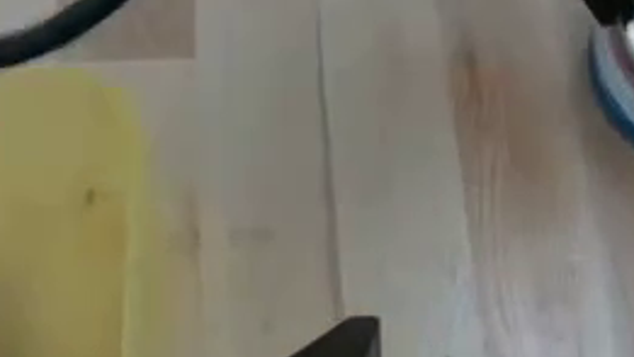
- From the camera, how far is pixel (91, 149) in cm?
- 27.8 cm
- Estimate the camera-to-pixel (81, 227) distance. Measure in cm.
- 26.8 cm
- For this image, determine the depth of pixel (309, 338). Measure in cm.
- 25.1 cm
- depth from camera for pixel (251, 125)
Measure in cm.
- 27.9 cm
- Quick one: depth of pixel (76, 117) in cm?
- 28.3 cm
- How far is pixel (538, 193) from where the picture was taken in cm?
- 26.6 cm
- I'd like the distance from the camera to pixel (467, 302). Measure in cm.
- 25.3 cm
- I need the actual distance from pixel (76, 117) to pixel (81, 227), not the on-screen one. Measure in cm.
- 3.9 cm
